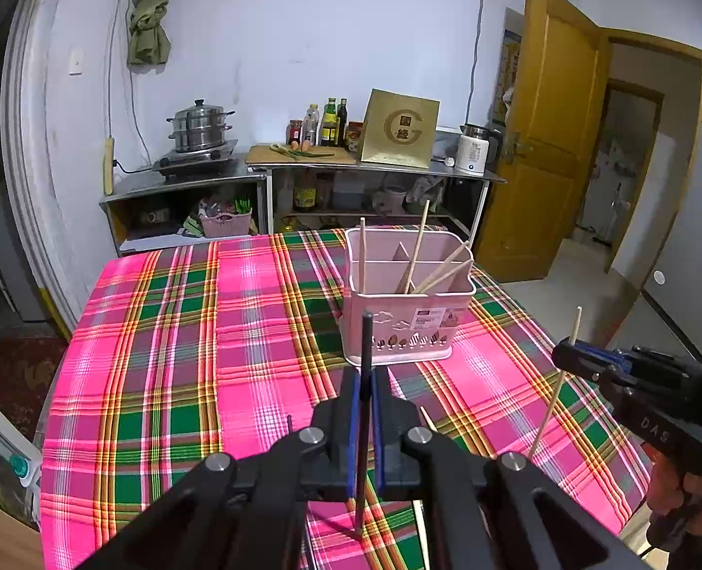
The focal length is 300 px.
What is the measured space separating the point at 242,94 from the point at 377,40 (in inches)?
29.12

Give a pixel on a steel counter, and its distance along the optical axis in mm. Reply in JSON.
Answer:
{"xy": [376, 168], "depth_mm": 1146}

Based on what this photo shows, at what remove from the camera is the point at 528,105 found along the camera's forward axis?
1.15 m

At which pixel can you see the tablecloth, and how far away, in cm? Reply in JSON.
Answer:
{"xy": [180, 352], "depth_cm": 35.3}

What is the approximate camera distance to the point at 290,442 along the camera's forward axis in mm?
75

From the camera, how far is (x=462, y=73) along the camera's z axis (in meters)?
1.35

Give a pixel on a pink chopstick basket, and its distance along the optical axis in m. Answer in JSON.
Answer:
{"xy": [407, 307], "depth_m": 0.327}

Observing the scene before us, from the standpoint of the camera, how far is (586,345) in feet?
0.53

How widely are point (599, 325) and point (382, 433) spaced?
229.2cm

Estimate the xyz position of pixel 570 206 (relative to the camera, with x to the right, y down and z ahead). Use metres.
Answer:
(1.500, -0.561, 1.640)

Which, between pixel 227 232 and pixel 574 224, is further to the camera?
pixel 574 224

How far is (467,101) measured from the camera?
1462 mm

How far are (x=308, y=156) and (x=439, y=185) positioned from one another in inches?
30.69

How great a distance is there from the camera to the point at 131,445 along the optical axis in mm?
234

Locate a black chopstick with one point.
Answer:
(364, 352)

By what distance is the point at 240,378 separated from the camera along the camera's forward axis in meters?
0.33

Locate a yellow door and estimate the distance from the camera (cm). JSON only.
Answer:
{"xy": [545, 154], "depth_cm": 134.5}

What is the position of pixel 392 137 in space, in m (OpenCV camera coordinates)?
(0.164, -0.598, 1.117)

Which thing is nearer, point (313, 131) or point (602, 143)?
point (313, 131)

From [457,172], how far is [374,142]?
16.16 inches

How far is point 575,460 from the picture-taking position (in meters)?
0.25

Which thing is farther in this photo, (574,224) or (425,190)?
(574,224)
